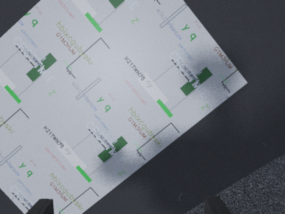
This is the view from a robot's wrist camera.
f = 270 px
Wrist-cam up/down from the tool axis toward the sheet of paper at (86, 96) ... Up
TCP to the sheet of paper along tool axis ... 16.0 cm
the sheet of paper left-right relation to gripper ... Left
